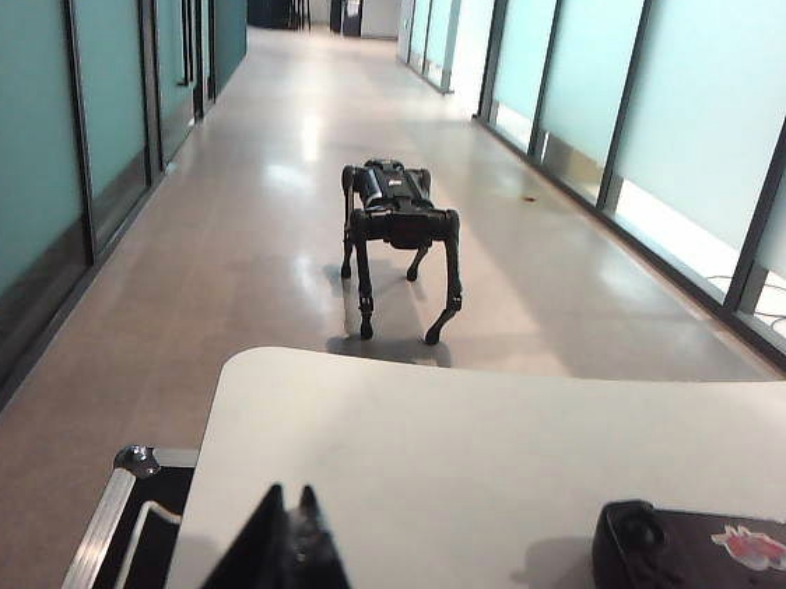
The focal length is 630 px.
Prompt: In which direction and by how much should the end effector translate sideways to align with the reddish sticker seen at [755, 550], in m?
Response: Right by 0.266 m.

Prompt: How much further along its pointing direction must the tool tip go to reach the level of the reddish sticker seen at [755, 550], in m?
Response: 0.200 m.

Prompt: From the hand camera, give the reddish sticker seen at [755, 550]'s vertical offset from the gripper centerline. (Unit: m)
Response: Down by 0.281 m.

